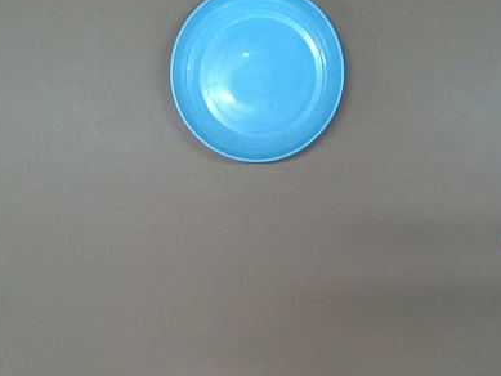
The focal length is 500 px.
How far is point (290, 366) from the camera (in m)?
0.647
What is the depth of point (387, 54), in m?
0.587
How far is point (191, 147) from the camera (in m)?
0.608
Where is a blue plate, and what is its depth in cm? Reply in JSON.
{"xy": [258, 54], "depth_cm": 58.5}
